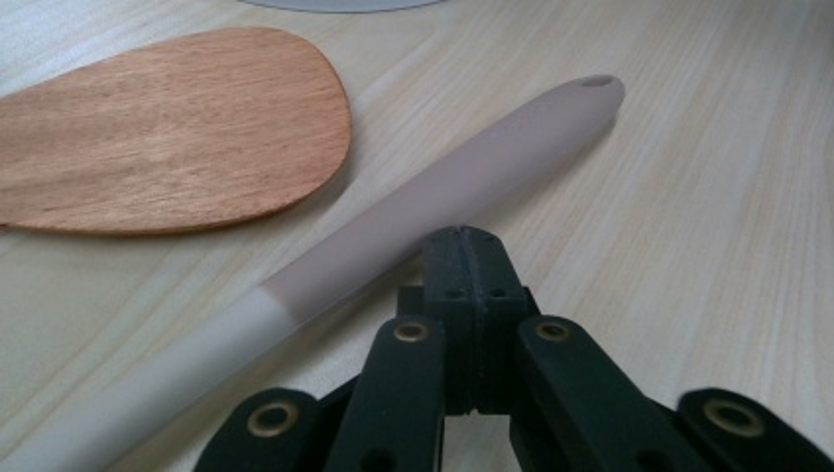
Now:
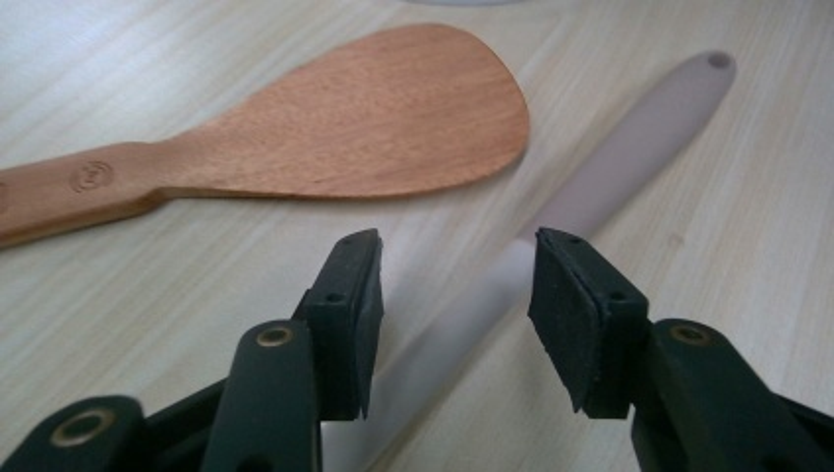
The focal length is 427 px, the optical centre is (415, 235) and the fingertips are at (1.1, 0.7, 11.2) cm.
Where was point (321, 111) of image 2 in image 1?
[91, 121]
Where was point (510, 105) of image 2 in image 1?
[331, 124]
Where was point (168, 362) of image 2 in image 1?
out of view
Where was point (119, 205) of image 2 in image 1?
out of view
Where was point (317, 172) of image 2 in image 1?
[53, 197]
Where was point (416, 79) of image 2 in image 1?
[225, 90]
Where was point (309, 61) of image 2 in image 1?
[96, 63]
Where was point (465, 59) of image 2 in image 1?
[291, 70]
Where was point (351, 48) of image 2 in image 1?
[153, 50]
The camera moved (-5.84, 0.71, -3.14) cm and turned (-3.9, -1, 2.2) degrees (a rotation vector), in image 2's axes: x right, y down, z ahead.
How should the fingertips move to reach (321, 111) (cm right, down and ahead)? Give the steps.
Match in image 1: (91, 121)
Lens distortion: small
Without the rotation = (91, 121) rotated by (3.9, 1, -2.2) degrees = (92, 104)
Parallax in x = 92 - 321 = -229 px
Pixels from centre = 92 - 415 = -323 px
Depth = (focal length · move right - pixels from centre · move ahead) / parallax = (427 · (-5.84) - (-323) · (-3.14)) / (-229) = (-2493.68 - 1014.22) / (-229) = -3507.9 / (-229) = 15.3 cm
Right of the camera = (x - centre x) · depth / focal length = (321 - 415) · 15.3 / 427 = -3.4 cm
Down from the camera = (y - centre y) · depth / focal length = (111 - 235) · 15.3 / 427 = -4.4 cm
From the fingertips = (right, down, depth) - fingertips = (-3.4, -4.4, 15.3) - (1.1, 0.7, 11.2) = (-4.5, -5.1, 4.1) cm
Between the fingers? no
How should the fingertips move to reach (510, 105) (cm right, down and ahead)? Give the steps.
Match in image 1: (331, 124)
Lens distortion: small
Without the rotation = (331, 124) rotated by (3.9, 1, -2.2) degrees = (332, 96)
Parallax in x = 332 - 510 = -178 px
Pixels from centre = 332 - 415 = -83 px
Depth = (focal length · move right - pixels from centre · move ahead) / parallax = (427 · (-5.84) - (-83) · (-3.14)) / (-178) = (-2493.68 - 260.62) / (-178) = -2754.3 / (-178) = 15.5 cm
Right of the camera = (x - centre x) · depth / focal length = (510 - 415) · 15.5 / 427 = 3.4 cm
Down from the camera = (y - centre y) · depth / focal length = (105 - 235) · 15.5 / 427 = -4.7 cm
From the fingertips = (right, down, depth) - fingertips = (3.4, -4.7, 15.5) - (1.1, 0.7, 11.2) = (2.3, -5.4, 4.3) cm
Between the fingers? no
